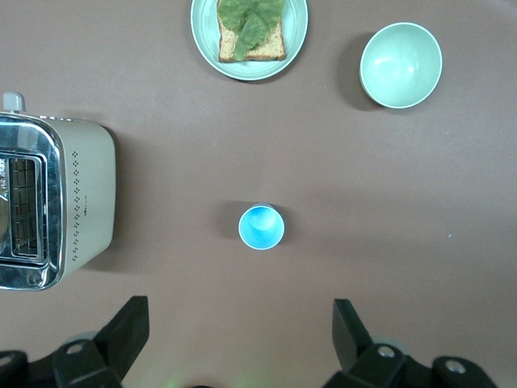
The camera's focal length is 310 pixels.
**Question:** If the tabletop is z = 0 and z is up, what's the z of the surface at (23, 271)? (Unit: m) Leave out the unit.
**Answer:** 0.169

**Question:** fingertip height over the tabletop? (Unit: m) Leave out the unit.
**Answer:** 0.448

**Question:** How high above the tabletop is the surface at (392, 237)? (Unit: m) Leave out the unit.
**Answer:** 0.000

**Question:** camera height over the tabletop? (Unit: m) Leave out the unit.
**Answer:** 0.598

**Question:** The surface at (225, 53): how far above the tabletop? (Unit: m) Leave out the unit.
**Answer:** 0.021

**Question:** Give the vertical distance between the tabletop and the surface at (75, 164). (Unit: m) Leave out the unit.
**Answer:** 0.144

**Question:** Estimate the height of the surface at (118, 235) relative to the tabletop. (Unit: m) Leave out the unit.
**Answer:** 0.000

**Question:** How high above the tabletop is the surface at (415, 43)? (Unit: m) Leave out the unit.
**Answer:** 0.028

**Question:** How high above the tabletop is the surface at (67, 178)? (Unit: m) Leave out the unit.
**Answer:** 0.164

